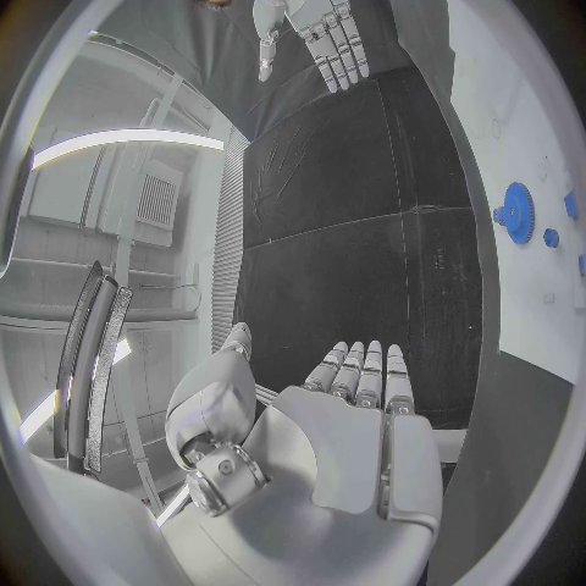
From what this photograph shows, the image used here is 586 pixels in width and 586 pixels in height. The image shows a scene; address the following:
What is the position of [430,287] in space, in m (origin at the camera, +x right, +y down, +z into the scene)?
(0.539, -0.021, 0.545)

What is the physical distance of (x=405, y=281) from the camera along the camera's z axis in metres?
0.592

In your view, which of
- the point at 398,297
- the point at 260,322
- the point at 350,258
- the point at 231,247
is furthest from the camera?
the point at 231,247

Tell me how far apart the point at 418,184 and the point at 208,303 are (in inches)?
61.50

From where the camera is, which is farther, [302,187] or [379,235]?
[302,187]

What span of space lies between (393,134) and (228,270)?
123.1 cm

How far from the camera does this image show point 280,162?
92.0cm

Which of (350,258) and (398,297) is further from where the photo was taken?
(350,258)

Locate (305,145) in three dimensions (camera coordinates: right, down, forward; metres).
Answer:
(0.054, -0.685, 0.822)

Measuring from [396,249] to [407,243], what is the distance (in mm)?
54

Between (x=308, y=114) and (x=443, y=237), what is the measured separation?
93.7cm

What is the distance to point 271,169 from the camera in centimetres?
96.0

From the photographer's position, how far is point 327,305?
2.476ft

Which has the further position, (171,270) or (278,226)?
(171,270)

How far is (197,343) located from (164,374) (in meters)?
0.966

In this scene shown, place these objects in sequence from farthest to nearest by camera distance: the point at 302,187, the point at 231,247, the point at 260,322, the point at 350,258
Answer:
the point at 231,247
the point at 260,322
the point at 302,187
the point at 350,258

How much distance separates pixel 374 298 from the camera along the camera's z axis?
0.654m

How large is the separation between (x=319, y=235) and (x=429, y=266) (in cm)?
50.9

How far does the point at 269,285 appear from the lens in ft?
3.095

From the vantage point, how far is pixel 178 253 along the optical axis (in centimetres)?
177.6

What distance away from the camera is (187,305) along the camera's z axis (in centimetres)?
152.8

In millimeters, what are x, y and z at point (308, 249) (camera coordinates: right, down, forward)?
(59, -176, 816)

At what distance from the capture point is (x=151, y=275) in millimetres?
1450
